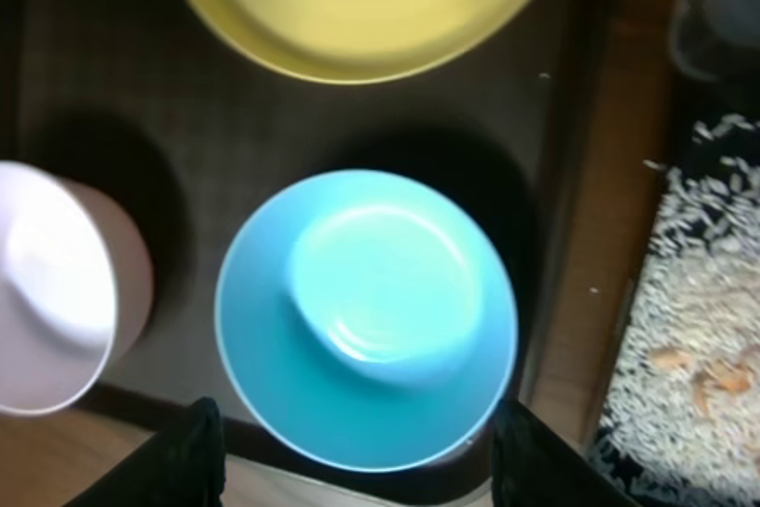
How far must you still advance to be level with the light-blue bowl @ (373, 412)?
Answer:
12.1 cm
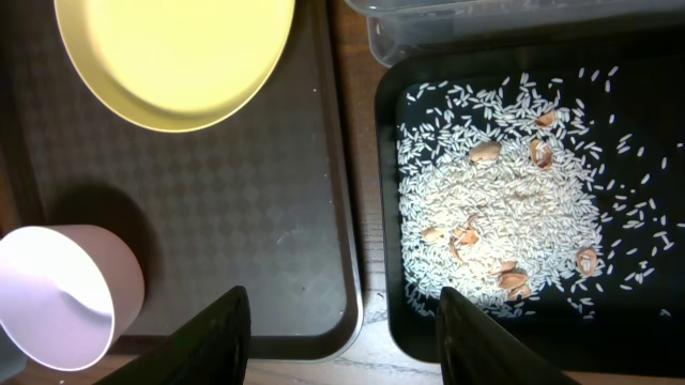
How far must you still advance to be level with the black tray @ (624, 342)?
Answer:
9.3 cm
